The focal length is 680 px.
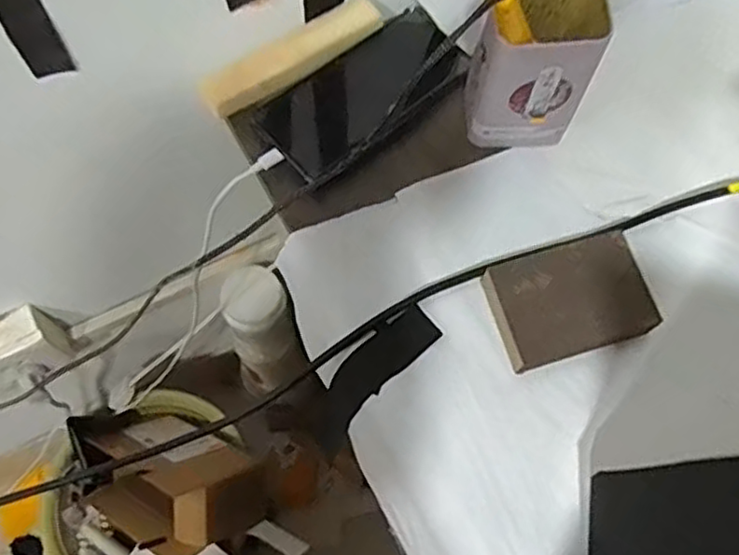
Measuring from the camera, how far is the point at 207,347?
1.041 metres

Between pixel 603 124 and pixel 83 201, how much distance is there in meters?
0.426

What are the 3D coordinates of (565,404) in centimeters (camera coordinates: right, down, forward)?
(12.8, 8.3, 44.2)

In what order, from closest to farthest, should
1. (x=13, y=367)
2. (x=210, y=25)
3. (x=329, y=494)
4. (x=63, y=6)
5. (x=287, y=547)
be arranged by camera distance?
(x=63, y=6), (x=210, y=25), (x=13, y=367), (x=287, y=547), (x=329, y=494)

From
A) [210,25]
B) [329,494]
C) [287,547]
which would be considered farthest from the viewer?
[329,494]

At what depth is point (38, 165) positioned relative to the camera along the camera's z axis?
521 millimetres

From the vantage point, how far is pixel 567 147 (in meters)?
0.516

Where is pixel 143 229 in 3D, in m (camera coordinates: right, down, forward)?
(-0.209, -0.044, 0.627)

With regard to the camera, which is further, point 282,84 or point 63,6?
point 282,84

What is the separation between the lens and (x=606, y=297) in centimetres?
44.4

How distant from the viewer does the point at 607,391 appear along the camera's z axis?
445 mm

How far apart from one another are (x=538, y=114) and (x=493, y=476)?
245 millimetres

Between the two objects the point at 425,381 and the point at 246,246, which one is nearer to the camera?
the point at 425,381

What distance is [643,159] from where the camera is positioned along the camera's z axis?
0.520 metres

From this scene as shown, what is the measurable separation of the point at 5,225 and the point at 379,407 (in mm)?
351

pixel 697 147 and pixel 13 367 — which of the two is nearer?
pixel 697 147

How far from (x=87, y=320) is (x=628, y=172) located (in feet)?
1.932

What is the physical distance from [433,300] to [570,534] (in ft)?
0.545

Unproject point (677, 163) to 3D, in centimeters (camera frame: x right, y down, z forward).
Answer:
(23.6, -8.7, 52.0)

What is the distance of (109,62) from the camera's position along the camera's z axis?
0.474 meters

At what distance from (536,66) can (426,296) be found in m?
0.161

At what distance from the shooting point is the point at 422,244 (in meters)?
0.497

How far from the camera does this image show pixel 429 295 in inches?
17.89
